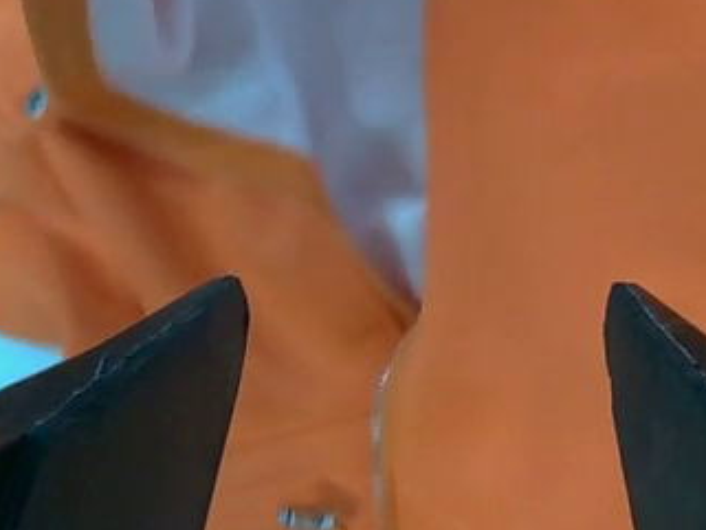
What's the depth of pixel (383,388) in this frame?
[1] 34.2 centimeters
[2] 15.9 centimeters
1
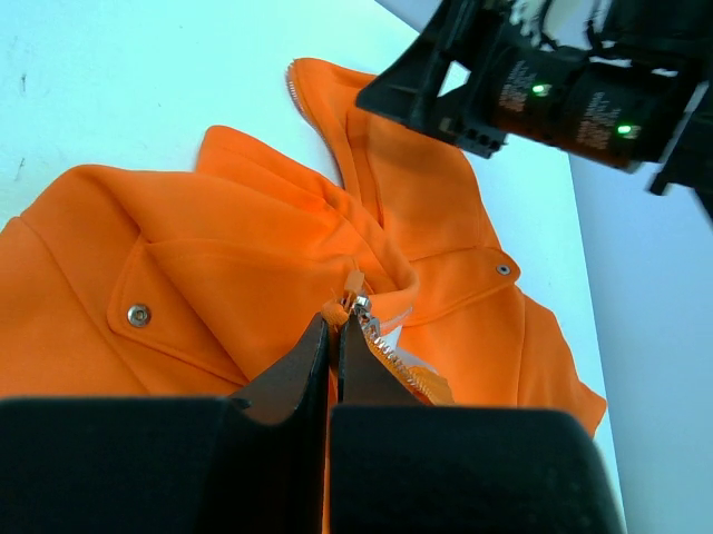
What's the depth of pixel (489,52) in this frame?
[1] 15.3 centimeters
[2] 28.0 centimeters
2
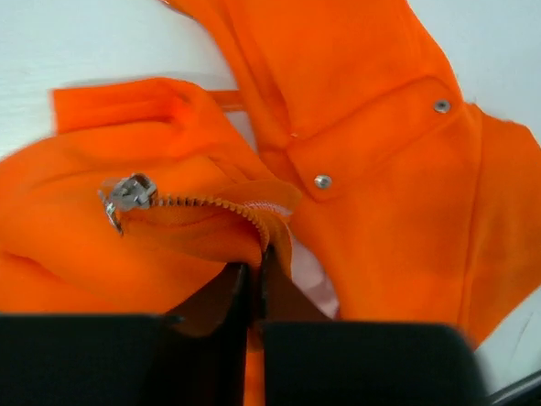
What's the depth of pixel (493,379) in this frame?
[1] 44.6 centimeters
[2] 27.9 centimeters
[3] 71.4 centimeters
1
